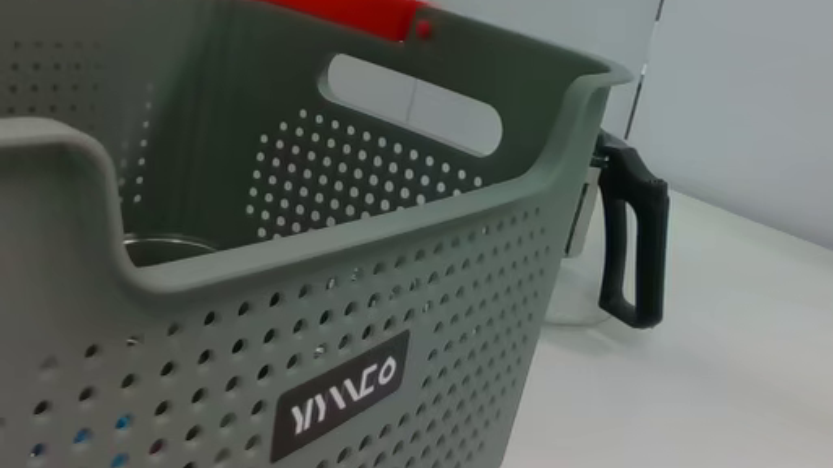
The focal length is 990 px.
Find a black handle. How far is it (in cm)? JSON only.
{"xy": [625, 181], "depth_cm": 59.6}
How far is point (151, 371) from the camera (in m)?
0.226
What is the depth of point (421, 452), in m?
0.348
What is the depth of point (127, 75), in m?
0.493
